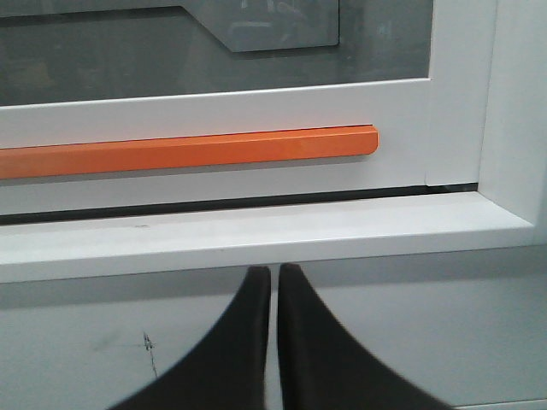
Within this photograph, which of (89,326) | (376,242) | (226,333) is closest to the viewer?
(226,333)

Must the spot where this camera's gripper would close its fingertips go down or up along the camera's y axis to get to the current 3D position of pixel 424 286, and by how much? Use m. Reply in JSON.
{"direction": "down", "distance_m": 0.055}

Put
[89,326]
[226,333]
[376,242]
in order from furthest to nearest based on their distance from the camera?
[89,326], [376,242], [226,333]

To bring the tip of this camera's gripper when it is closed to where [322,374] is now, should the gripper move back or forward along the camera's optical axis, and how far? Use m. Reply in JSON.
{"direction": "back", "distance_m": 0.054}

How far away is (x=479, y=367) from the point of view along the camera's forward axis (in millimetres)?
391

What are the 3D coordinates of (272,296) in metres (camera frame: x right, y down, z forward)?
(-0.002, 0.050, 0.198)

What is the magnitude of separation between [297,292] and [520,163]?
29.6 cm

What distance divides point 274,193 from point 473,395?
278 mm

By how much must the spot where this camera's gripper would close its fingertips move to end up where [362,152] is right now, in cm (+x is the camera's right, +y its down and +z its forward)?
(6.6, -6.0, 20.3)

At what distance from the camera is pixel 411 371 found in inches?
15.95

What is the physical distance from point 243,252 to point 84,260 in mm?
121

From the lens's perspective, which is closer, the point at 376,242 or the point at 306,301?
the point at 306,301

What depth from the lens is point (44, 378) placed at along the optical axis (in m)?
0.40

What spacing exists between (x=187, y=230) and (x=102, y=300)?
0.09m

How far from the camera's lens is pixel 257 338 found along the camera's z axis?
78 mm

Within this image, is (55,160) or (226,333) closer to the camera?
(226,333)

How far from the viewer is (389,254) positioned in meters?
0.34

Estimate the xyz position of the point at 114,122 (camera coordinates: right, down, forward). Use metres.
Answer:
(-0.139, -0.059, 0.362)

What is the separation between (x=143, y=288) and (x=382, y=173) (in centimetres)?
22.0

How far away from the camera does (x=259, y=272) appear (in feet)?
0.35

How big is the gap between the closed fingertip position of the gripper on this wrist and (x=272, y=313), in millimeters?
80

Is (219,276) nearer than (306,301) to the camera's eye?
No

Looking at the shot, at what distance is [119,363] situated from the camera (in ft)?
1.30

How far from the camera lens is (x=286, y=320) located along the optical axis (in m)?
0.09

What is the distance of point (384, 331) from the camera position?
0.40 metres

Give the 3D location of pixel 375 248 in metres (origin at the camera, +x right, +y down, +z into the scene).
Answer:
(0.078, 0.045, 0.331)

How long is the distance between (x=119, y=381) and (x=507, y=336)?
14.16 inches
